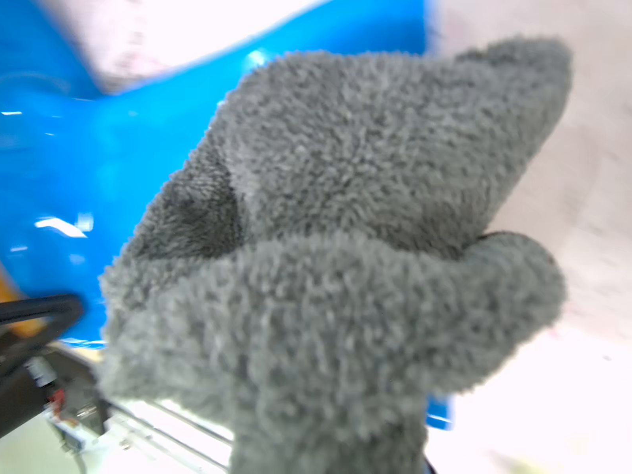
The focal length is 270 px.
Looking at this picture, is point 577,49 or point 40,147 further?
point 40,147

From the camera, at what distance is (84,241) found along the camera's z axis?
196mm

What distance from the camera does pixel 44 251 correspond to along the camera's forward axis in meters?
0.189

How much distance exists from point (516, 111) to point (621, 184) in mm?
76

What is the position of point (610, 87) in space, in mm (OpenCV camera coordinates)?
(109, -52, 91)

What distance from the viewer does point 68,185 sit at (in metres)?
0.191

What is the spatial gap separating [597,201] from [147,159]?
0.238 metres

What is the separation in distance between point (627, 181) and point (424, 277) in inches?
4.04

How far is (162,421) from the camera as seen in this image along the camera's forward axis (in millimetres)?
260

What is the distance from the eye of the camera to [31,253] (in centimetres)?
18.7

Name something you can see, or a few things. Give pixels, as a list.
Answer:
- cloth (347,247)

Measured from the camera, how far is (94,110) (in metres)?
0.184

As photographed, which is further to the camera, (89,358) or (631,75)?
(89,358)

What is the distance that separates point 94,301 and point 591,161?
0.948ft

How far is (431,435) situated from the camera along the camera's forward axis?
0.497 ft

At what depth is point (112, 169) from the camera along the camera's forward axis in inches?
7.47

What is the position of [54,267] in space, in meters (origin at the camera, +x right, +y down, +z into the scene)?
(-0.176, 0.019, 0.191)

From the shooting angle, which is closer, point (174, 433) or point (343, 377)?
point (343, 377)
